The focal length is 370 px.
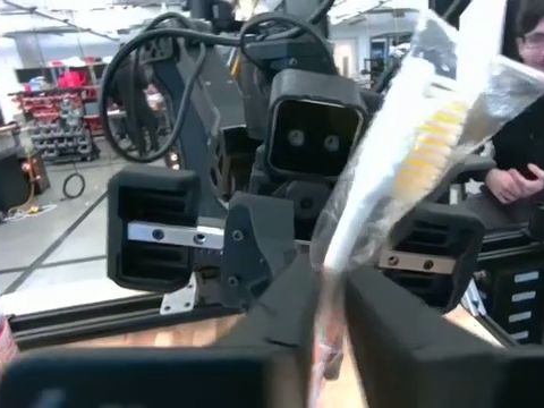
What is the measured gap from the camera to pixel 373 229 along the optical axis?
9.3 centimetres

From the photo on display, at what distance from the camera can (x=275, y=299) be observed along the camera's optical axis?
0.08 m

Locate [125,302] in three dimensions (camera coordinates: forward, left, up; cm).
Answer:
(67.8, 26.4, -17.7)

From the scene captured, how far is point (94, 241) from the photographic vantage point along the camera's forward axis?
3.14 m

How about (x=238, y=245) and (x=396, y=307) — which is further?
(x=238, y=245)

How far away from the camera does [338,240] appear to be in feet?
0.31

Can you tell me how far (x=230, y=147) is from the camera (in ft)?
0.93

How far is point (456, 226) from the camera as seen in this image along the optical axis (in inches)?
7.21

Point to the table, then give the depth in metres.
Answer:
[202, 332], 0.595 metres

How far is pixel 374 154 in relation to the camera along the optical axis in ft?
0.29

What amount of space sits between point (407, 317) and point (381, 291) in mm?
13

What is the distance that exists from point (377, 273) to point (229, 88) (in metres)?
0.30

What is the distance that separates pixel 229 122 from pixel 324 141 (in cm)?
16.4

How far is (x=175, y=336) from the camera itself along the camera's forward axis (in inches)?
23.47

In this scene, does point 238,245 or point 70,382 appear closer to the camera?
point 70,382

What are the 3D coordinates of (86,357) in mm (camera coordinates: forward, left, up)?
(36, 18, -15)

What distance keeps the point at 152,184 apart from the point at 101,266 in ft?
9.18

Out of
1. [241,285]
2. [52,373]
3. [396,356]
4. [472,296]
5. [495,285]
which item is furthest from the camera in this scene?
[495,285]
